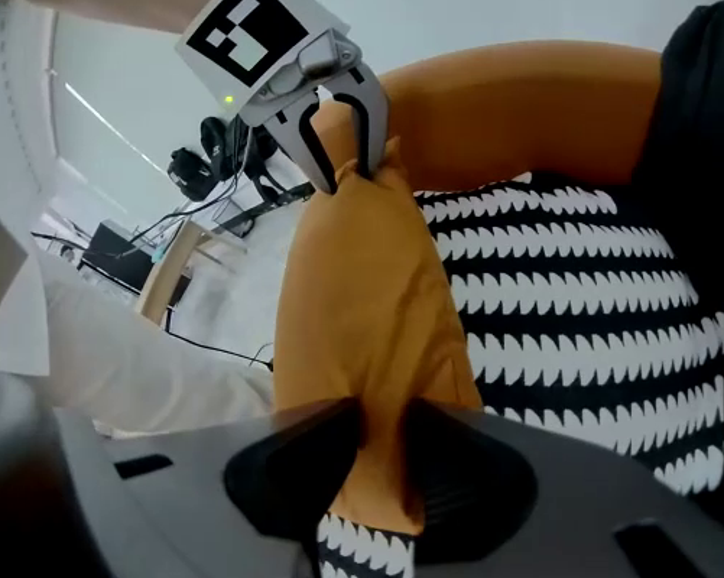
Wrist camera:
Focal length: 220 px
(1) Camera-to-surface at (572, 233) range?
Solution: Estimated at 185 mm.
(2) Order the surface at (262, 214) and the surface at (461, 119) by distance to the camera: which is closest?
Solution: Going with the surface at (461, 119).
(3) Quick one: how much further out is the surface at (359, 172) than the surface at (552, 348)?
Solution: 61 mm behind.
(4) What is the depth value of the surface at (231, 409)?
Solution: The depth is 361 mm.
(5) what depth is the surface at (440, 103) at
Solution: The surface at (440, 103) sits about 199 mm away.
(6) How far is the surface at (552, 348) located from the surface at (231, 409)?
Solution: Close to 506 mm.
